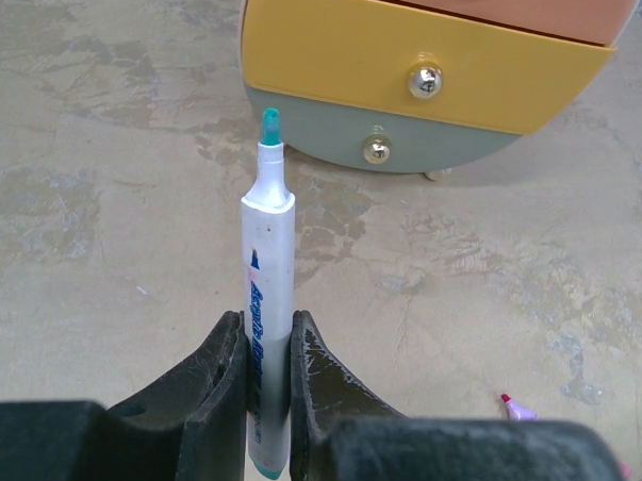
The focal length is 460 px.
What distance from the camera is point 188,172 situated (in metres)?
0.38

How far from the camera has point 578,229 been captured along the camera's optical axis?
0.45m

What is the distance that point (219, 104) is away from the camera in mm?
415

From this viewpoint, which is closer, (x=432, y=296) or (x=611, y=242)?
(x=432, y=296)

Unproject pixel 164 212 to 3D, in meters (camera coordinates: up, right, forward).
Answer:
(0.022, -0.124, 0.356)

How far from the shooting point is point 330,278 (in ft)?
1.20

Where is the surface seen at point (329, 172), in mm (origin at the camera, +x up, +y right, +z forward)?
(60, 7, 411)

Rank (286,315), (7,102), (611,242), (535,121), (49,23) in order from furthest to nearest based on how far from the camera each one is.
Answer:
(611,242)
(49,23)
(7,102)
(535,121)
(286,315)

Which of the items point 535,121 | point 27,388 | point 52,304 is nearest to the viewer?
point 27,388

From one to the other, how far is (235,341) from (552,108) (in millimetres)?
305

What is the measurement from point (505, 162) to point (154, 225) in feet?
1.12

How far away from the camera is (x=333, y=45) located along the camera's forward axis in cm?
27.6

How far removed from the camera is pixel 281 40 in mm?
274

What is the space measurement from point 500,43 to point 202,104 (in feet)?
0.83

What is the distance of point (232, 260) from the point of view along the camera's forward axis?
352 mm

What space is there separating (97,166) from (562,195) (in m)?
0.43

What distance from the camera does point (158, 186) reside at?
1.193ft

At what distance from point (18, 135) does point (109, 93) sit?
82 millimetres

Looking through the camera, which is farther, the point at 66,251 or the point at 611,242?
the point at 611,242

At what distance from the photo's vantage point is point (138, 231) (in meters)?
0.34

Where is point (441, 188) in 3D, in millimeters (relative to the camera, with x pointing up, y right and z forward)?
(48, 111, 434)

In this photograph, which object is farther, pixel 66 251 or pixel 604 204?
pixel 604 204

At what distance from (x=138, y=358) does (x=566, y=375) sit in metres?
0.33
